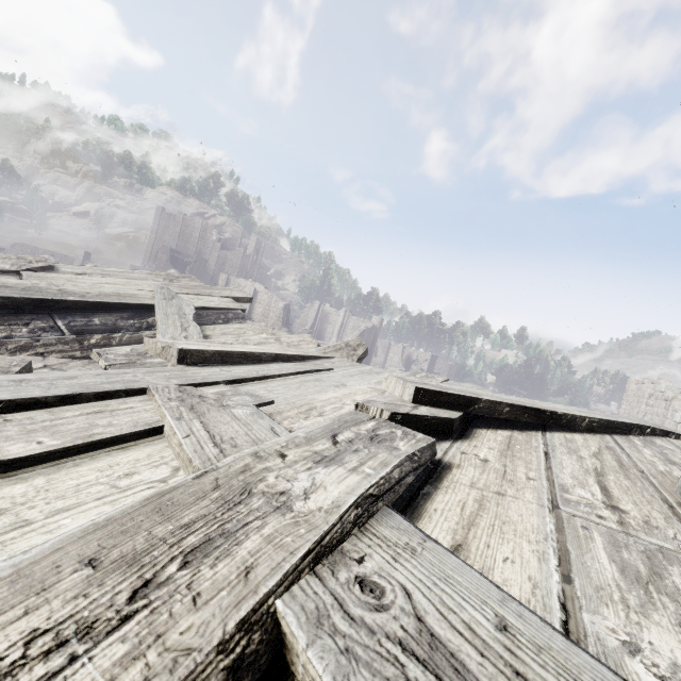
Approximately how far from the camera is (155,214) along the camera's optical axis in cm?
7062

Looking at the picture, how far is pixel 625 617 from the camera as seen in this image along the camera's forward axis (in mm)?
1038

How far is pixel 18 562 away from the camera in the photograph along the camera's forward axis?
0.76 meters

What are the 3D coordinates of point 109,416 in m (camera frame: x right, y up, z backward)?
(-1.22, -0.40, -1.79)

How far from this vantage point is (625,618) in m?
1.03

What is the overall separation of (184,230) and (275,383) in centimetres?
7772

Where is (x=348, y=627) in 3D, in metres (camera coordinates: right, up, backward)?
(0.02, -0.60, -0.72)

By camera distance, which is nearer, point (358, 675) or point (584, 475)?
point (358, 675)

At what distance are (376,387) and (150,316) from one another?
12.1 ft

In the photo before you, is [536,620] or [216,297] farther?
[216,297]

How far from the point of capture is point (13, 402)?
1.72 metres

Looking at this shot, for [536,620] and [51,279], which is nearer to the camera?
[536,620]

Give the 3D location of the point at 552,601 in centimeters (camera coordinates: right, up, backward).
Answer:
(66, -81, -105)

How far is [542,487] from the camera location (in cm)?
188

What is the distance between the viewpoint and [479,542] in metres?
1.30

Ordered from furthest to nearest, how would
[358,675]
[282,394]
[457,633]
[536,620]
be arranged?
[282,394] > [536,620] > [457,633] > [358,675]

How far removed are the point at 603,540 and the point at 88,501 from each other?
2028mm

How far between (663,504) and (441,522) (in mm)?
1522

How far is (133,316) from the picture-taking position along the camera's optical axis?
499 centimetres

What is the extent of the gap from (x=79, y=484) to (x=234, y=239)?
84756mm

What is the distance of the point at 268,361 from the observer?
425cm

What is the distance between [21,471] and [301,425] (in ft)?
4.13

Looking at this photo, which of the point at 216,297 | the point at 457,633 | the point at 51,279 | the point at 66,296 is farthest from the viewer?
the point at 216,297
